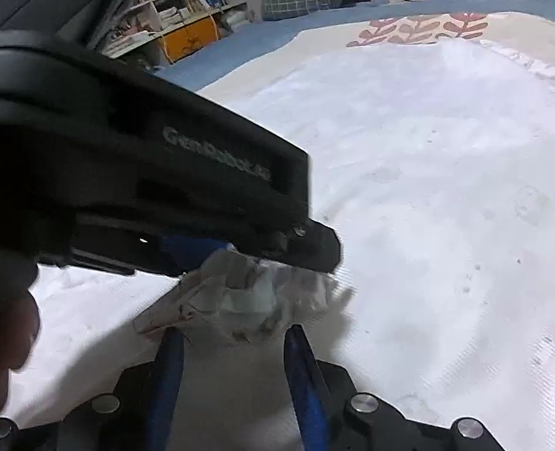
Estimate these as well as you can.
**Question:** Of the spot at (442, 28) and the spot at (242, 314), which has the smaller depth?
**Answer:** the spot at (242, 314)

**Question:** If you stretched a string from the spot at (442, 28) straight to the spot at (31, 418), how long would it be?
**Answer:** 0.87 m

**Question:** Estimate how far from the lens the spot at (320, 81) is.
**Answer:** 0.55 m

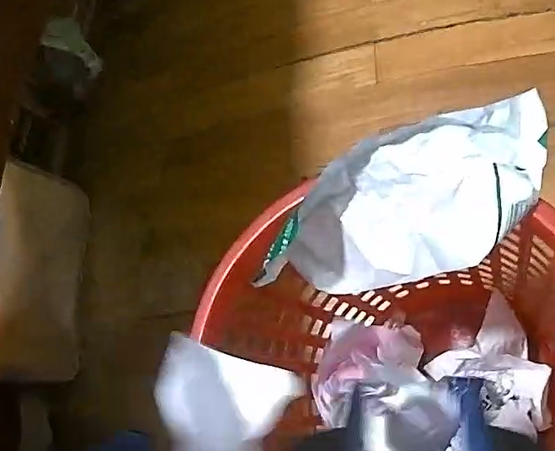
**Question:** Of the spot at (82, 148) and the spot at (525, 70), which has the smaller depth?
**Answer:** the spot at (525, 70)

**Question:** If you stretched a string from the spot at (292, 271) straight to the spot at (234, 276), how long would it be?
**Answer:** 0.05 m

**Question:** Estimate how far from the lens the spot at (282, 228) is.
**Answer:** 0.32 m

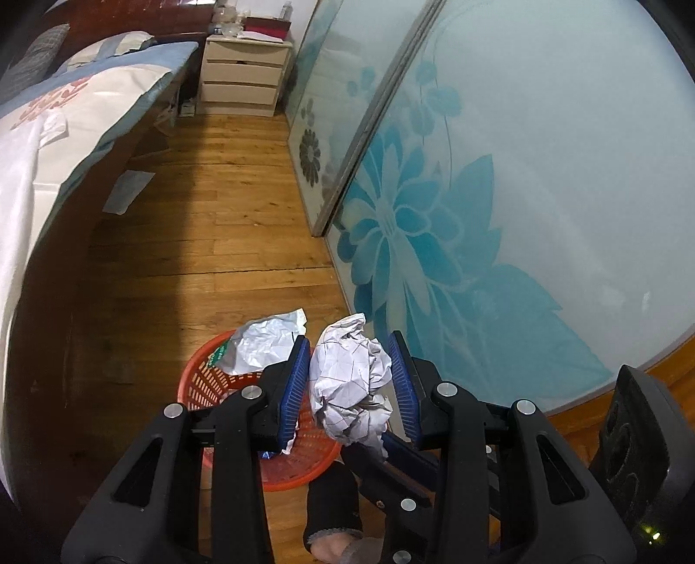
**Question:** Of the spot at (380, 159) and the spot at (478, 340), which has the smaller depth?
**Answer:** the spot at (478, 340)

**Question:** If you stretched a string from the spot at (483, 91) straight to the spot at (231, 405), how long would it be?
**Answer:** 0.50 m

**Question:** Estimate how far from the lens the spot at (299, 267) is.
**Answer:** 0.83 m

